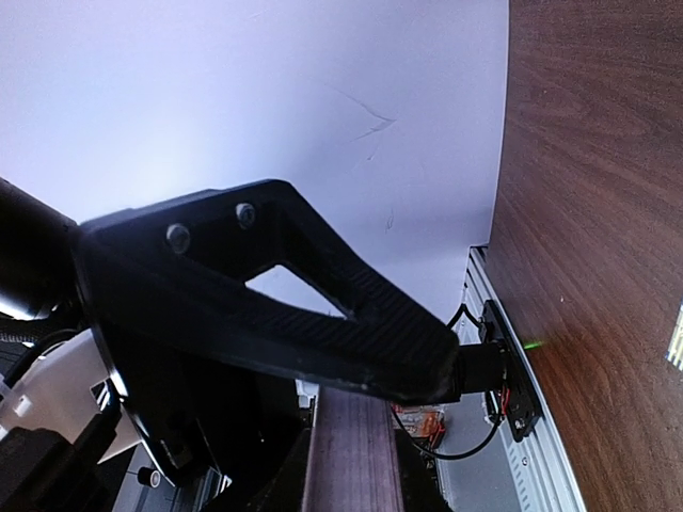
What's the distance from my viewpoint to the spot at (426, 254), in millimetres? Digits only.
589
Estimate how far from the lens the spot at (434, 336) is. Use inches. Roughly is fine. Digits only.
3
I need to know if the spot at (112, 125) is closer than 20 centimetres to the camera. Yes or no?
no
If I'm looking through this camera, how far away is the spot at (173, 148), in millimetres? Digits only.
503
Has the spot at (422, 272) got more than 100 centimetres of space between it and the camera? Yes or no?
no
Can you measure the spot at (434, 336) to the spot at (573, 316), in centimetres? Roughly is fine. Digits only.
28
